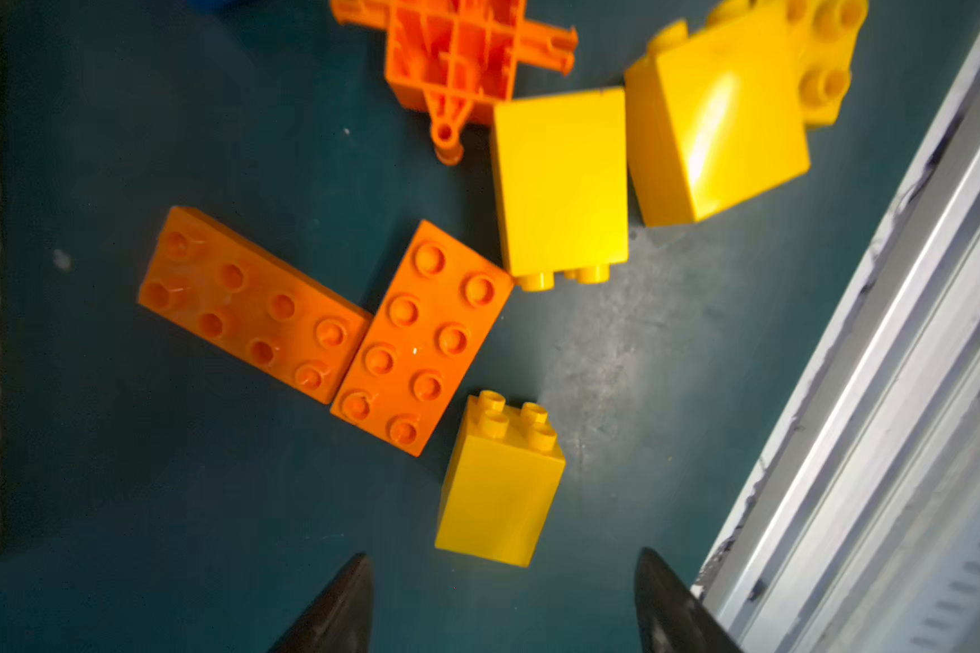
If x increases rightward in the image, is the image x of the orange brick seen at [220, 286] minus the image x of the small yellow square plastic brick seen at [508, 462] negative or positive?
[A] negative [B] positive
A
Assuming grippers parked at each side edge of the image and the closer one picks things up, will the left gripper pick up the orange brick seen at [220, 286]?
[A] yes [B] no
A
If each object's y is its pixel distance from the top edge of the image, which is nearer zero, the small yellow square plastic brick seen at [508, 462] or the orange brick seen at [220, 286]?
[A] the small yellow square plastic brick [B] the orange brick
B
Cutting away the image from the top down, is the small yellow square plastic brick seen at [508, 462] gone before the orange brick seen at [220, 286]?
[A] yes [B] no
B
